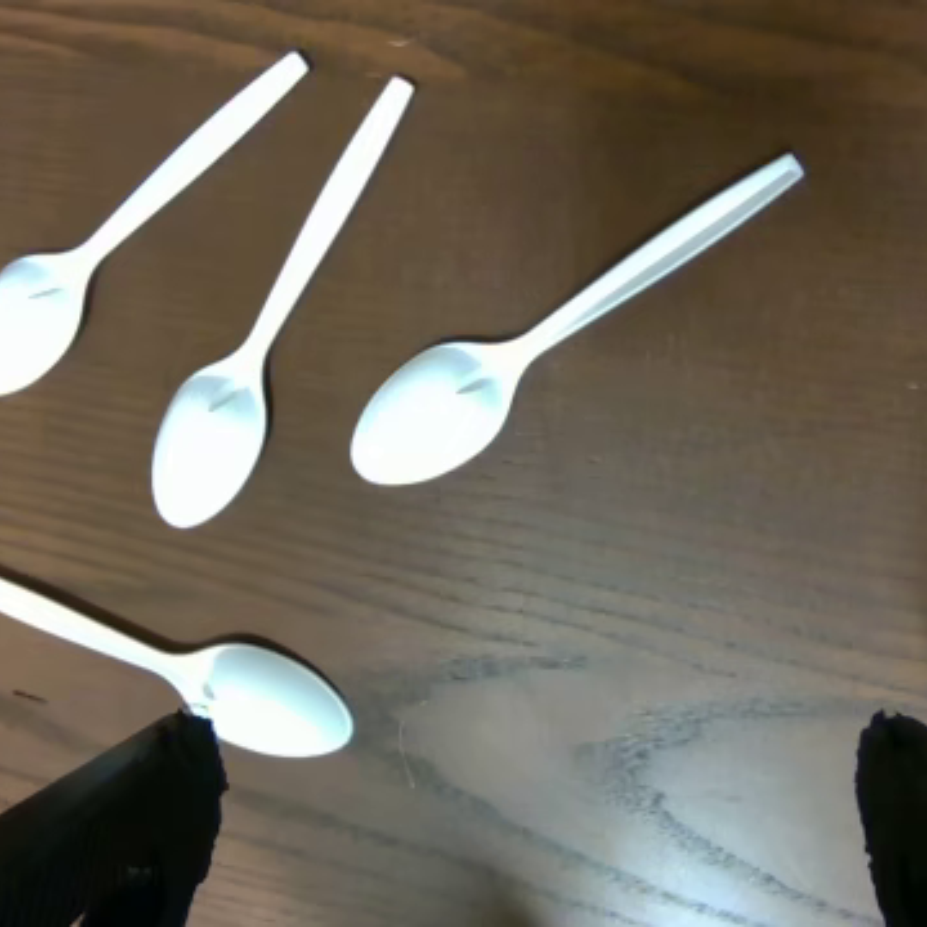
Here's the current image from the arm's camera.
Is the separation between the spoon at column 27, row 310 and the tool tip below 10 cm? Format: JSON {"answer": false}
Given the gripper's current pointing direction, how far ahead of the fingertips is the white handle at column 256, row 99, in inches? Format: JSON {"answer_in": 9.0}
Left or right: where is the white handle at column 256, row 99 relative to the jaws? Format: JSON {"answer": "left"}
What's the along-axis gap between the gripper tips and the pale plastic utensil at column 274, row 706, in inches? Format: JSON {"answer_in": 6.0}
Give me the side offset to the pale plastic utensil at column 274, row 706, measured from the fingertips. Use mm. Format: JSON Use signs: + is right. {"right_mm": -89}
